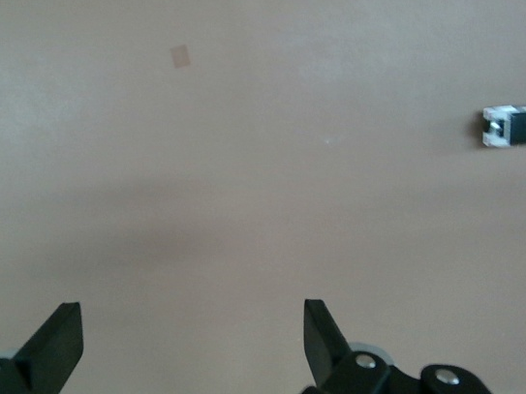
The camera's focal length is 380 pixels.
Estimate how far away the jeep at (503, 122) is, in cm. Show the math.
Actual span ≈ 5.7 cm
Edges: (503, 106), (503, 147)
Span in the image = 147 − 106 = 41 px
Depth = focal length × actual span ÷ span in the image = 380 × 5.7 ÷ 41 = 52.8 cm
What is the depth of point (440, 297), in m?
0.567
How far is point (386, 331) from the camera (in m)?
0.581
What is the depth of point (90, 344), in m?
0.621
